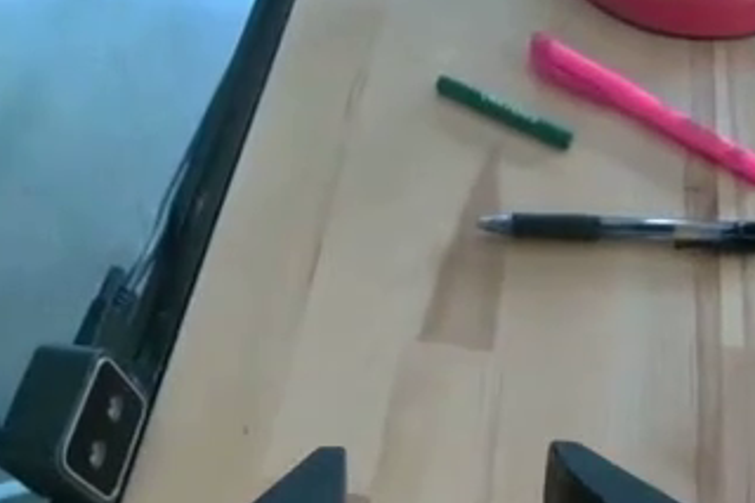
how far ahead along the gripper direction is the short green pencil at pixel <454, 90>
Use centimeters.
~30.4 centimeters
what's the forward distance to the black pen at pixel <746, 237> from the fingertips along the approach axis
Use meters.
~0.232 meters
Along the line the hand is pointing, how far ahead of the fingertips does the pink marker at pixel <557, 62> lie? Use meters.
~0.312 meters
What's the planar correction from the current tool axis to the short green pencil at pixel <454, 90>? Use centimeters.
3.1 centimeters right / 4.3 centimeters up
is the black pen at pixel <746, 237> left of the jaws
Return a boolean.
false
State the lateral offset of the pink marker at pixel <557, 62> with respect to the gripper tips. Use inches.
3.3 inches right
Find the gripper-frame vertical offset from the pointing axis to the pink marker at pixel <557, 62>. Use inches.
2.2 inches up
